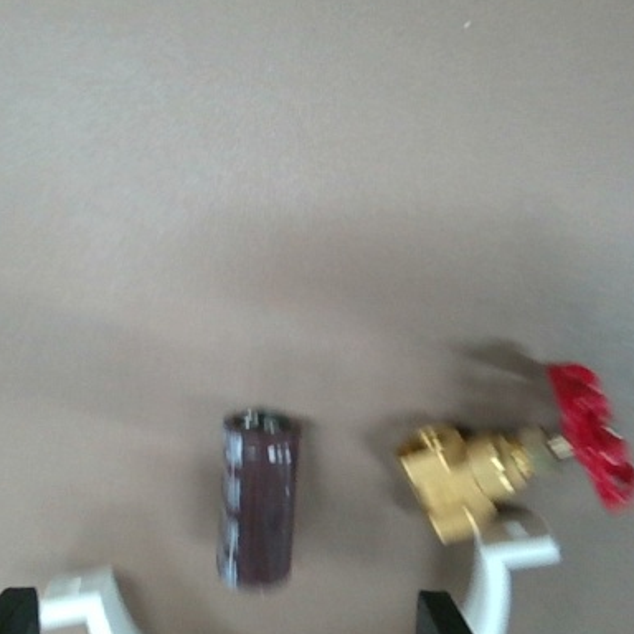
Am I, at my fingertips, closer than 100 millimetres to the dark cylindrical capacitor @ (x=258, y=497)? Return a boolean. true
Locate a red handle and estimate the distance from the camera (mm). (x=591, y=433), 199 millimetres
